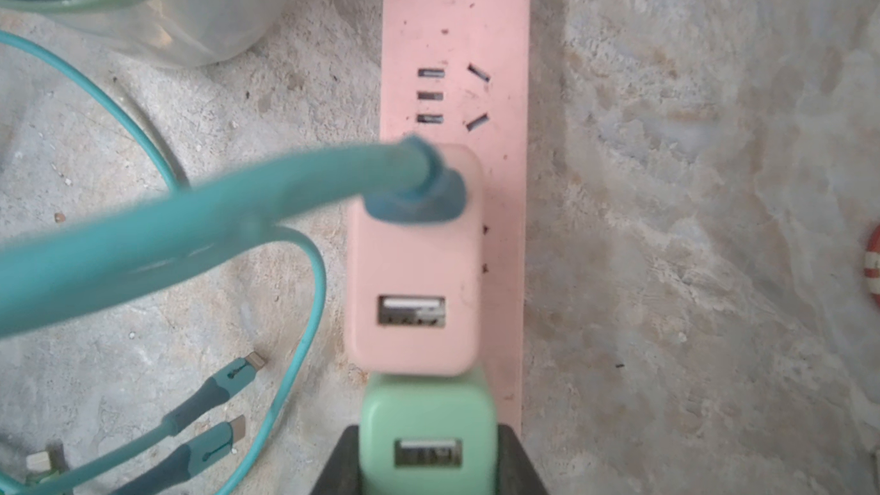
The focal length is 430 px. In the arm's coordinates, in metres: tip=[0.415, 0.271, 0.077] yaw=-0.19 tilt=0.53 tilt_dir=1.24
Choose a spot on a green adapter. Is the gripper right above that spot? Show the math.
Green adapter: pixel (429, 422)
Where the gripper would land: (427, 446)
Offset right in the image: about -0.001 m
Offset up in the image: about 0.011 m
Image right, in the arm's axes = (cos(yaw), sin(yaw)) = (cos(-0.19), sin(-0.19)) = (0.982, -0.189)
Image up, in the arm's axes = (-sin(yaw), cos(yaw)) = (0.189, 0.982)
Move = offset right * image right + offset up * image up = -0.001 * (0.982, -0.189) + 0.011 * (0.189, 0.982) = (0.001, 0.011) m
Target = tip + move = (0.415, 0.271) + (0.001, 0.011) = (0.416, 0.282) m
Distance to move = sqrt(0.001^2 + 0.011^2) = 0.011 m
Lined up (within 0.02 m)? 0.011 < 0.02, so yes
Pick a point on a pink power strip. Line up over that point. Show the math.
Pink power strip: pixel (454, 62)
Where the gripper would land: (427, 446)
Offset right in the image: about 0.010 m
Offset up in the image: about 0.092 m
Image right, in the arm's axes = (cos(yaw), sin(yaw)) = (cos(-0.19), sin(-0.19)) = (0.982, -0.189)
Image up, in the arm's axes = (-sin(yaw), cos(yaw)) = (0.189, 0.982)
Move = offset right * image right + offset up * image up = 0.010 * (0.982, -0.189) + 0.092 * (0.189, 0.982) = (0.027, 0.088) m
Target = tip + move = (0.415, 0.271) + (0.027, 0.088) = (0.442, 0.359) m
Distance to move = sqrt(0.027^2 + 0.088^2) = 0.092 m
Lined up already (within 0.02 m)? 0.092 >= 0.02, so no
